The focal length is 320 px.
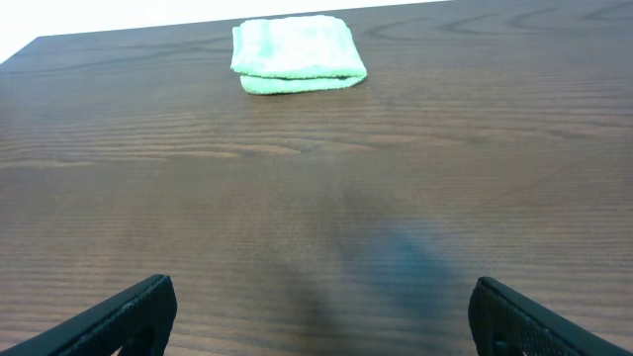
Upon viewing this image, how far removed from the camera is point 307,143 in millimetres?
323

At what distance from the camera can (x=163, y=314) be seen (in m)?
0.091

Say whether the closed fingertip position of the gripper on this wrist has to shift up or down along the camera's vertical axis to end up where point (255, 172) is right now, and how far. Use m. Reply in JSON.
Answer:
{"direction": "up", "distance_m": 0.039}

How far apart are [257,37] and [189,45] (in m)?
0.168

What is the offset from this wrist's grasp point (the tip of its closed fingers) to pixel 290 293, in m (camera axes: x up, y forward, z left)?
(-0.046, 0.128, 0.019)

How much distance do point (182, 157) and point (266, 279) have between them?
0.169 metres

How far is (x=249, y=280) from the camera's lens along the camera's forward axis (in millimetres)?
232

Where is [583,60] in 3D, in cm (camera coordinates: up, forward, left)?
(13.9, 37.5, -31.2)

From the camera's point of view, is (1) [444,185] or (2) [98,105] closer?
(1) [444,185]

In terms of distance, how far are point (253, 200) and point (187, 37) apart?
38.9 centimetres

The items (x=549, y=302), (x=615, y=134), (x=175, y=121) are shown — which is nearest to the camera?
(x=549, y=302)

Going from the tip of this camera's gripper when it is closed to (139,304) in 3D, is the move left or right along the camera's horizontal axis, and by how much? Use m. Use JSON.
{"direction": "left", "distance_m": 0.044}

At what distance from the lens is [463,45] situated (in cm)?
42.4

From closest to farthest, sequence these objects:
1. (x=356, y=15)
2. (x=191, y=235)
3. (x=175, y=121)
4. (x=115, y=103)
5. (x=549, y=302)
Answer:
(x=549, y=302) < (x=191, y=235) < (x=175, y=121) < (x=115, y=103) < (x=356, y=15)

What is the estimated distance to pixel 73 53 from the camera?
52.7 centimetres

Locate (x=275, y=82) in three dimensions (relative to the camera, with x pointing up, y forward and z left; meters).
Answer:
(0.111, 0.372, 0.050)

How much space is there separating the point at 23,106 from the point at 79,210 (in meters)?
0.257

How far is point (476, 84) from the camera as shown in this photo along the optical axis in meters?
0.364

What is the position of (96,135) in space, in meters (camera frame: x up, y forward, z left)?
(0.049, 0.368, 0.257)

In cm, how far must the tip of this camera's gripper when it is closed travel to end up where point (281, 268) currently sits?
14.7

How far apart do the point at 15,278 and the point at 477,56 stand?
519 mm

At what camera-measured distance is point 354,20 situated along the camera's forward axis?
0.509 metres

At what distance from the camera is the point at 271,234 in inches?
10.08

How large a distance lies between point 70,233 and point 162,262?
0.099 meters

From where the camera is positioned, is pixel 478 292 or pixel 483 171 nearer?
pixel 478 292

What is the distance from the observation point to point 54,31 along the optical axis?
0.606m

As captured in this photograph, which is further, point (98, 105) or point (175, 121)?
point (98, 105)
